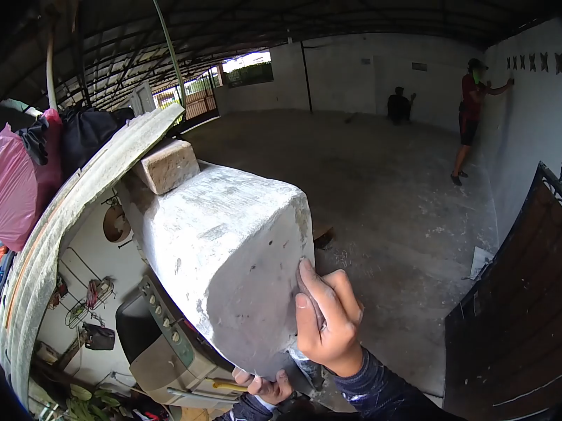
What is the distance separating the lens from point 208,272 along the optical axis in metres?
0.133

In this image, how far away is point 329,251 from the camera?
70.90 inches

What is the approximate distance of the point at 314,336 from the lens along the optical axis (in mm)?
198

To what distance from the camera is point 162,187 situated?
0.206 m

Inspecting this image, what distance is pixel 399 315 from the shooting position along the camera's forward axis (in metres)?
1.315

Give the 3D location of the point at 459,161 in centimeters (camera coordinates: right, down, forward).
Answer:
(239.9, -68.0, 213.1)

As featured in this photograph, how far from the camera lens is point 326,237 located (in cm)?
192.6

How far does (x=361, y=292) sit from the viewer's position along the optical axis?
1.485 m

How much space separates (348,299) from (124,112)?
70.2cm

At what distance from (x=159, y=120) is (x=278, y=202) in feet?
0.627

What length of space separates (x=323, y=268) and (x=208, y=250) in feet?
5.429

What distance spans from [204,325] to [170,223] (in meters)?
0.090

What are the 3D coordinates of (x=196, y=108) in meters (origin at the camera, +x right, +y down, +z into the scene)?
(-3.209, -3.830, 7.050)

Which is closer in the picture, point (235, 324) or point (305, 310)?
point (235, 324)

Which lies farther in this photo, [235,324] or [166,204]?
[166,204]

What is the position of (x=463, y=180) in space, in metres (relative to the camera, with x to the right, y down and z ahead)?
(2.560, -0.430, 2.224)

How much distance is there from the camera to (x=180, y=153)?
0.687 ft

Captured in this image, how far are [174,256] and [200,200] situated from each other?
5.8cm

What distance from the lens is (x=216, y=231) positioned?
14.7cm

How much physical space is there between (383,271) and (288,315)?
1.592 meters
